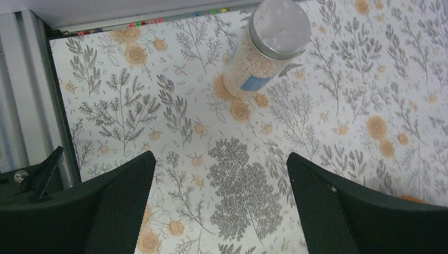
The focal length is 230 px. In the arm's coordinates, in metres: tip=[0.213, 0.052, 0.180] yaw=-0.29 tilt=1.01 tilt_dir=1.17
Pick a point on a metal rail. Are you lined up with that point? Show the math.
Metal rail: pixel (27, 101)
Spot straight below the gripper: (201, 158)
Gap right in the image ≈ -0.228 m
Gap up in the image ≈ 0.073 m
Image right, in the arm's axes = (cos(yaw), sin(yaw)) = (cos(-0.29), sin(-0.29)) = (0.958, -0.286)
Image up, in the arm's axes = (-sin(yaw), cos(yaw)) = (0.286, 0.958)
Move = gap right × image right + gap up × image up = -0.228 × (0.958, -0.286) + 0.073 × (0.286, 0.958) = (-0.198, 0.135) m
Target = tip + move = (0.213, 0.052) + (-0.198, 0.135) = (0.015, 0.187) m
Length of the move = √((-0.198)² + 0.135²) = 0.240 m
Lined up (within 0.02 m)? 0.240 ≥ 0.02, so no
